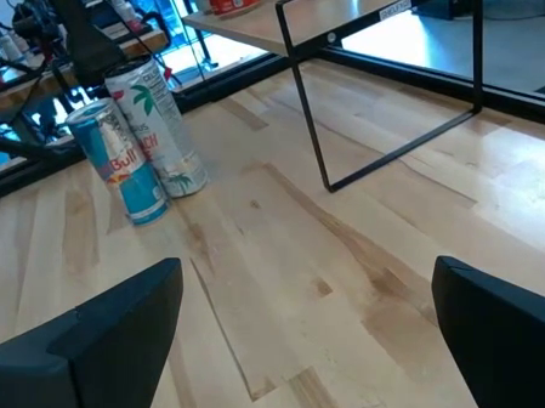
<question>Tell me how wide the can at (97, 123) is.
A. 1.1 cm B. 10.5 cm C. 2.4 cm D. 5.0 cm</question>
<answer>D.</answer>
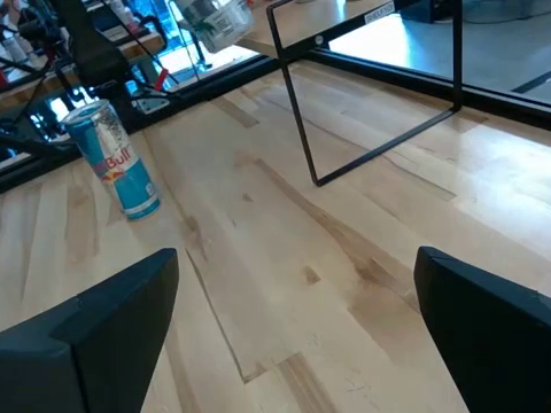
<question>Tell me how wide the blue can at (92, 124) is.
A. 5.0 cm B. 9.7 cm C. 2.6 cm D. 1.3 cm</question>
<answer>A.</answer>
